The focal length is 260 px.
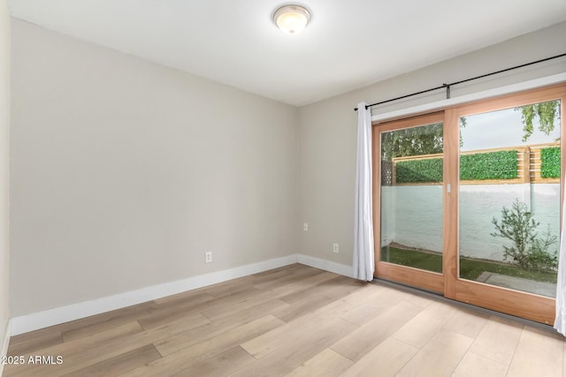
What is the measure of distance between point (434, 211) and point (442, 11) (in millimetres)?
1921

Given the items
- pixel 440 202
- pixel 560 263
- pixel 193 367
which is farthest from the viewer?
pixel 440 202

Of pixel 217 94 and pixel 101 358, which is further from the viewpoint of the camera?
pixel 217 94

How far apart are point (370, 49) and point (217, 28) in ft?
4.70

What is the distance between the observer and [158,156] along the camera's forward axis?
9.25ft

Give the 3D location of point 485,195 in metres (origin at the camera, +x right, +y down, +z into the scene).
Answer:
(1.98, 0.07, 2.56)

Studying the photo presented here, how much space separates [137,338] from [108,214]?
3.80 ft

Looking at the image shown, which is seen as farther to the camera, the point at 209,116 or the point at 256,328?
the point at 209,116

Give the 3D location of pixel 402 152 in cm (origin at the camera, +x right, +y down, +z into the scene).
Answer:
(146, -44, 319)

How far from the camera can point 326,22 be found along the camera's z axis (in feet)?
7.01

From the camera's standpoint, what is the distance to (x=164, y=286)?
2842 mm

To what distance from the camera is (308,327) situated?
7.22ft

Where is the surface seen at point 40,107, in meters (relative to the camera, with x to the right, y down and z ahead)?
(-2.04, -0.68, 2.19)

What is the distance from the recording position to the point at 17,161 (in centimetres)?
209

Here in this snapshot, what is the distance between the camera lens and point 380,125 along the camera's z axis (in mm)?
3354

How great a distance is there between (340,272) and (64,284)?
3.03 meters

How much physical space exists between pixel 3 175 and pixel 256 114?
267 centimetres

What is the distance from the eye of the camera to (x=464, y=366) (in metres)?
1.71

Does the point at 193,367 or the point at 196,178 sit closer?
the point at 193,367

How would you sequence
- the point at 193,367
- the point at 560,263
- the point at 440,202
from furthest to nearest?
the point at 440,202
the point at 560,263
the point at 193,367

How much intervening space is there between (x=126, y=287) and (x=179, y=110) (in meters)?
1.94

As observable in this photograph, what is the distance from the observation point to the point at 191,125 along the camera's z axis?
3070 mm

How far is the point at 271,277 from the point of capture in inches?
137
